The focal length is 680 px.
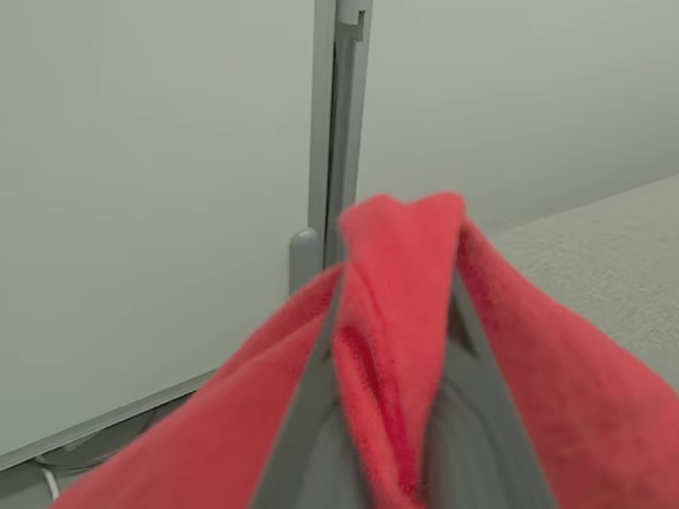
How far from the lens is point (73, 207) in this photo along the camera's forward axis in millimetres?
660

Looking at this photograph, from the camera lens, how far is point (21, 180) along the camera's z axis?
624 mm

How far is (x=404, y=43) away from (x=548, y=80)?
28.8 cm

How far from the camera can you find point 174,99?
2.178 feet

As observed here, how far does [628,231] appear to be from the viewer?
0.609 meters

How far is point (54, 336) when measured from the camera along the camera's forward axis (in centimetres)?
71.4

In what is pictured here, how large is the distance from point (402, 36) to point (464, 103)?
0.153m

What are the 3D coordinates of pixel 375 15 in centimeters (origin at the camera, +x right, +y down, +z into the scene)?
(4.1, -26.7, 73.7)

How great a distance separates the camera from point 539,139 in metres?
1.003

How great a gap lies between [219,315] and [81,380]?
0.160 m

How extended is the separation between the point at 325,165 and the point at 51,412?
396 mm

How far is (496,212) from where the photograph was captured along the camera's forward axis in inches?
40.46

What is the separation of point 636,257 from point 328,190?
1.297ft

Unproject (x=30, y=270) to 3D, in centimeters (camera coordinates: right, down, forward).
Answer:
(-28.6, 1.3, 66.7)

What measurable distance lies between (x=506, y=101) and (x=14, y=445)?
0.725 m

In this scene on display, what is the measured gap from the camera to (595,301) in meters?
0.510

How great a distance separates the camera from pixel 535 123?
0.983 metres

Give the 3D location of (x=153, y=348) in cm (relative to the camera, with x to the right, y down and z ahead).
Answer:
(-20.5, 10.4, 79.3)
